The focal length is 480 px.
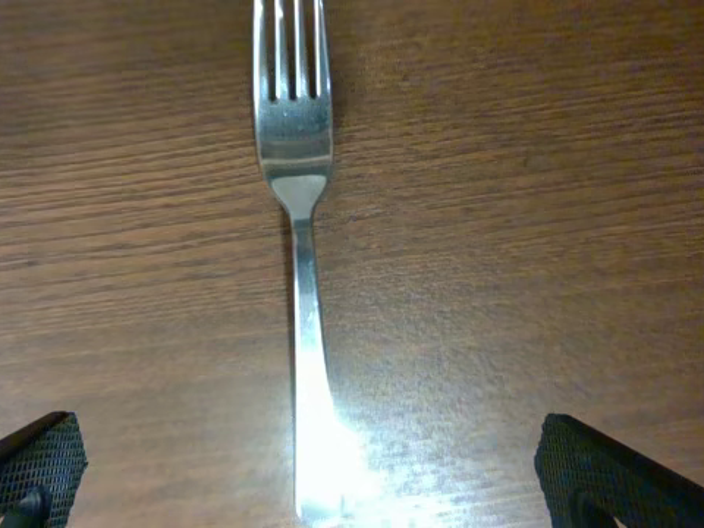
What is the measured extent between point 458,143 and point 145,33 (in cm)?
11.1

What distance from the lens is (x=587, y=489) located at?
0.083 metres

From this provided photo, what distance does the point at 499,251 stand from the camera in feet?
0.596

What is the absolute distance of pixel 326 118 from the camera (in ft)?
0.510

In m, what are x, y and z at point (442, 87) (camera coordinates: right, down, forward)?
(0.031, -0.061, 0.167)

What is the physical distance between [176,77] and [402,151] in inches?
3.16

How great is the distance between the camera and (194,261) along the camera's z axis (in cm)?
16.4

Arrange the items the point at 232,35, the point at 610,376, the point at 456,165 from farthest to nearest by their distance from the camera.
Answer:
the point at 610,376, the point at 456,165, the point at 232,35

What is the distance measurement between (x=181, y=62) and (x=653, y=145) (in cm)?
17.0

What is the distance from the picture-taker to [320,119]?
6.11 inches

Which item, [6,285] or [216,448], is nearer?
[6,285]

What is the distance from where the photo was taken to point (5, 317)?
156mm

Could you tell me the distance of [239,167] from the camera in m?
0.160

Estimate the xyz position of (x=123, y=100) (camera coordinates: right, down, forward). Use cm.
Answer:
(-7.5, -5.4, 15.0)

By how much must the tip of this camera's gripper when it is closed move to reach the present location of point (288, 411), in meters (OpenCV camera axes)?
(-0.015, 0.022, 0.085)

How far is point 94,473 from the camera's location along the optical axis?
17.2cm

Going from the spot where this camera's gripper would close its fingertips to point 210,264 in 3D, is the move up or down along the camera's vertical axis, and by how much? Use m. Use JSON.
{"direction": "up", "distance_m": 0.034}

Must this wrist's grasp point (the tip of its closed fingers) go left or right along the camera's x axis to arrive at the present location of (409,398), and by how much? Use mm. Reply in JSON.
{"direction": "right", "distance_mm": 32}

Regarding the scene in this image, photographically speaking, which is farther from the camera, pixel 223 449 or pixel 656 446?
pixel 656 446

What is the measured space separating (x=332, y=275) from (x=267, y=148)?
1.96 inches

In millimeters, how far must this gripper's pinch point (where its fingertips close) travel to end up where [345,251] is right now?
87

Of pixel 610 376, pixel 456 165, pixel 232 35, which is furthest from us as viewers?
pixel 610 376

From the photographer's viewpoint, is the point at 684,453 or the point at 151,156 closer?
the point at 151,156

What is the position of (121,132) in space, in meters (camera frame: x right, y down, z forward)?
(-0.077, -0.044, 0.152)

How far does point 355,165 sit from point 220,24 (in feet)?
0.210

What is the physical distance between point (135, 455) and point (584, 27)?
224mm

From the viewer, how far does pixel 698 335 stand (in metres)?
0.202
